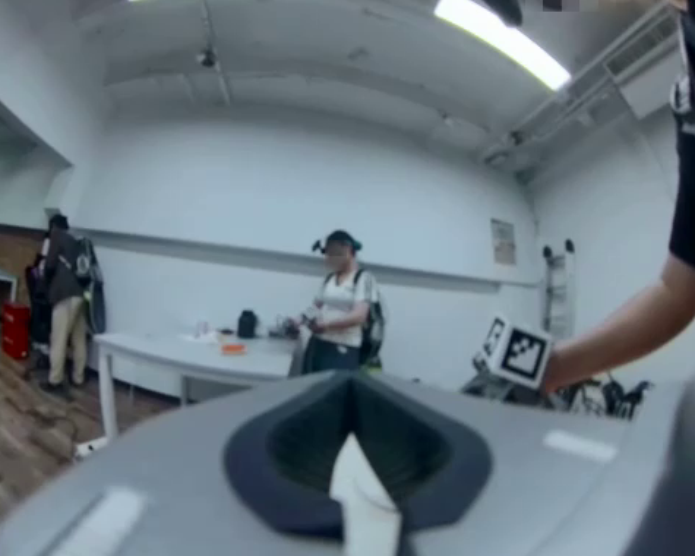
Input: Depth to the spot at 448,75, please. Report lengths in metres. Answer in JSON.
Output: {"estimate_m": 1.58}
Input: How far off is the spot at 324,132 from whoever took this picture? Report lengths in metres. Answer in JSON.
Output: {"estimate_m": 1.98}
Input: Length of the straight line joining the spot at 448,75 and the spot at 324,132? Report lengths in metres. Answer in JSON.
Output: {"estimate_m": 1.42}
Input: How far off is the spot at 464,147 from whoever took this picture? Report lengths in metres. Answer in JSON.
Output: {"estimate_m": 2.32}
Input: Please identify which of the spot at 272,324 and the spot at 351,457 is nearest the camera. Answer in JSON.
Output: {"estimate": "spot at 351,457"}
